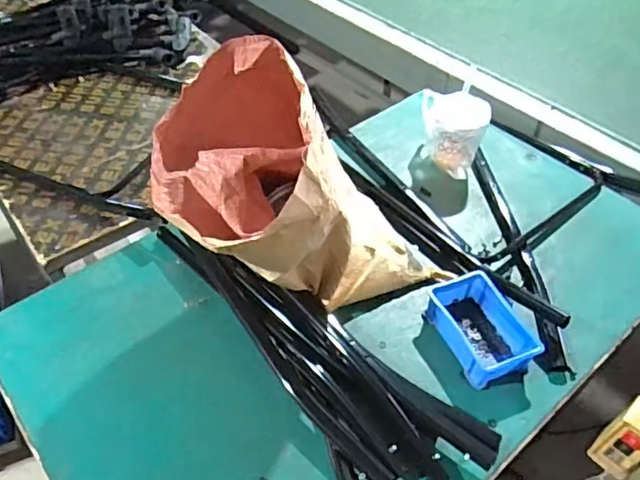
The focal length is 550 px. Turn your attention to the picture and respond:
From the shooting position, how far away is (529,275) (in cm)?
88.4

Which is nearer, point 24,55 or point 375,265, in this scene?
point 375,265

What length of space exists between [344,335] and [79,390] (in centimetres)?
36.3

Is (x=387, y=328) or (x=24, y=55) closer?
(x=387, y=328)

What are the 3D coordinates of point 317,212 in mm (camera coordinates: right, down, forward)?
(-3, -30, 587)

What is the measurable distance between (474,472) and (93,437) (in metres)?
0.466

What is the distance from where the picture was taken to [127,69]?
1.266 metres

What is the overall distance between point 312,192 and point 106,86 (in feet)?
2.843

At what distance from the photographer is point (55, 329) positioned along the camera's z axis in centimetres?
78.5

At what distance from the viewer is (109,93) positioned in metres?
1.207

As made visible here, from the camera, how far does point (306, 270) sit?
73.7 centimetres

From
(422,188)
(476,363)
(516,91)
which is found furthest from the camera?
(516,91)

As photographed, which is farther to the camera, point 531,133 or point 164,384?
point 531,133

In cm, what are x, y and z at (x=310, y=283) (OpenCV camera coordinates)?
(-1.3, 5.9, 75.5)

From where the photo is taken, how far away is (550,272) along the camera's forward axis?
2.957 ft

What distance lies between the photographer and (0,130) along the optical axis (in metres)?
1.105

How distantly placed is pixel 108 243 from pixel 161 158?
294 mm

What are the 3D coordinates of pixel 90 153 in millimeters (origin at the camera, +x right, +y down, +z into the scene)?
(-448, -169, 1054)

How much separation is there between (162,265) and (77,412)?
26.3cm

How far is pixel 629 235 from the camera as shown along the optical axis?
954 mm

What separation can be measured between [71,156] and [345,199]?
55.2 centimetres

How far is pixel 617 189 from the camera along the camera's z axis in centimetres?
106.8

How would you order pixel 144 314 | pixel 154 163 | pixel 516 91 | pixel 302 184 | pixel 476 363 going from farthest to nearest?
pixel 516 91 → pixel 144 314 → pixel 476 363 → pixel 154 163 → pixel 302 184
